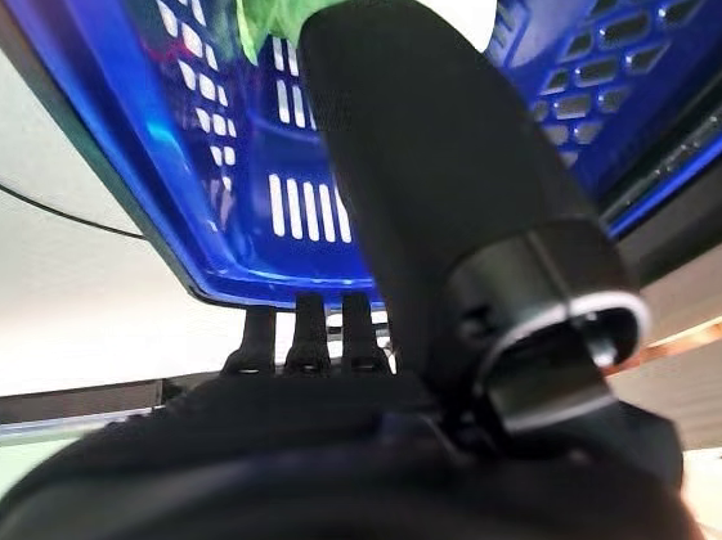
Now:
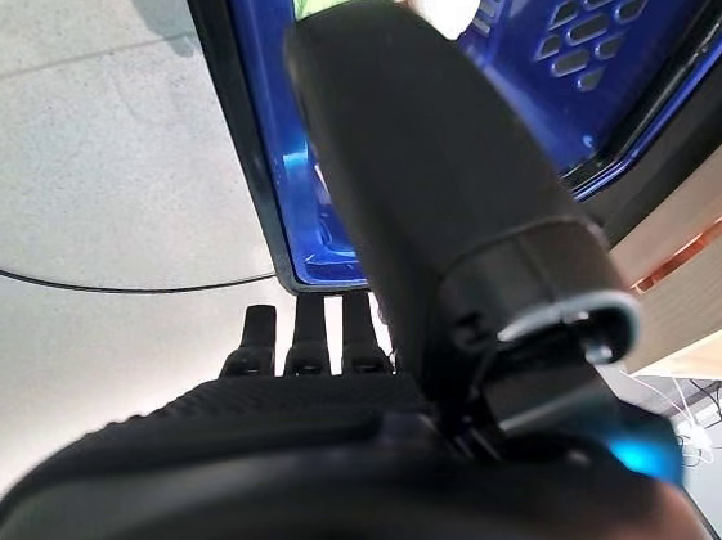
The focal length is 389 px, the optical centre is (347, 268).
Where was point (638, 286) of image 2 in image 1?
hidden
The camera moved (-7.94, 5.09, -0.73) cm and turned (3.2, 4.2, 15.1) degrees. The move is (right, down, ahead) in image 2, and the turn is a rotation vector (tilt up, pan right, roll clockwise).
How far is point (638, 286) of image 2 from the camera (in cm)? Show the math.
Match in image 1: hidden, so can't triangulate
Estimated depth ≈ 35.7 cm
